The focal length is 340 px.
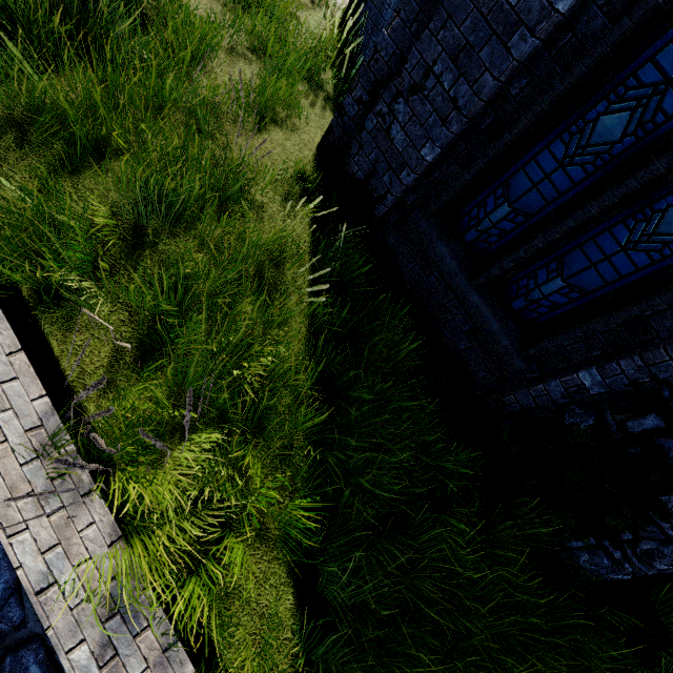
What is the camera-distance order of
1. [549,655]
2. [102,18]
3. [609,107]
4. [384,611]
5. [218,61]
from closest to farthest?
[384,611], [609,107], [549,655], [102,18], [218,61]

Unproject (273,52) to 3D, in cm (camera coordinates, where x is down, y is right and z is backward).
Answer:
(-453, -100, -536)

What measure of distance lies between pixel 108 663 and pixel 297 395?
2.02 m

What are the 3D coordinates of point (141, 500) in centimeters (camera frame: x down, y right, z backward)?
(120, -143, -246)

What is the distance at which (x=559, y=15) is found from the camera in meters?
2.72

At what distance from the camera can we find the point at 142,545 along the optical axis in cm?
234

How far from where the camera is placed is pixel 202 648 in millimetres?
2590

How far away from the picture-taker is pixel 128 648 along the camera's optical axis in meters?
2.09

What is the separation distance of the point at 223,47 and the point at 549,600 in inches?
331

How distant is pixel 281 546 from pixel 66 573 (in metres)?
1.47

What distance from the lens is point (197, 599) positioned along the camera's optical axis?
230 centimetres

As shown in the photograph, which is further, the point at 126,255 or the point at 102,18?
the point at 102,18

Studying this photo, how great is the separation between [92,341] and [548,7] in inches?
182

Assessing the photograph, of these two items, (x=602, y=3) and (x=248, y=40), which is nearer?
(x=602, y=3)

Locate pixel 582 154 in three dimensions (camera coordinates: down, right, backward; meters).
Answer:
(-1.71, 2.31, -3.16)

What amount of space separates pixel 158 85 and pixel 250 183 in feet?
4.52

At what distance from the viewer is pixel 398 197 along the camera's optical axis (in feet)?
14.0

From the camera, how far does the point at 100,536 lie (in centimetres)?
223

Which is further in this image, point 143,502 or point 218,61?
point 218,61

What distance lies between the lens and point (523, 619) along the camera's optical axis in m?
3.32

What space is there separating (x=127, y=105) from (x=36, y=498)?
368 centimetres

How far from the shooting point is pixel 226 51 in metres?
5.07

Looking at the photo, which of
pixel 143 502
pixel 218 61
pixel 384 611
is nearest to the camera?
pixel 143 502
